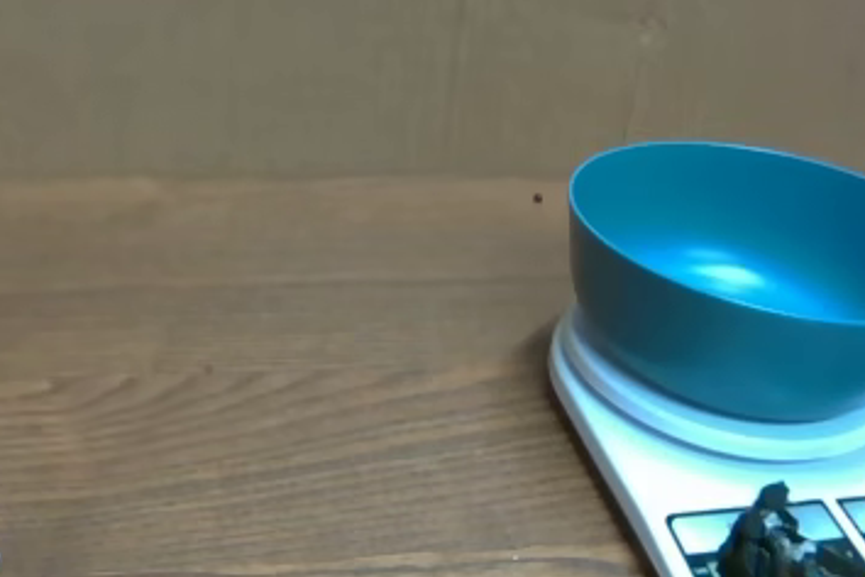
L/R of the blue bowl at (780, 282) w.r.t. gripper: right
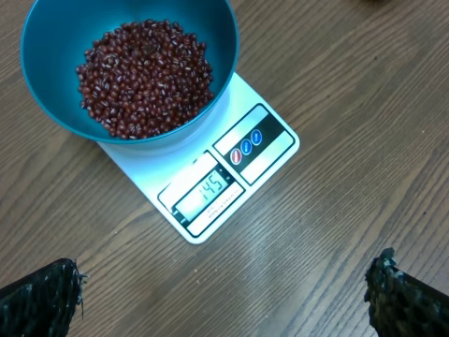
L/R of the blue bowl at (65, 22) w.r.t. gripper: left
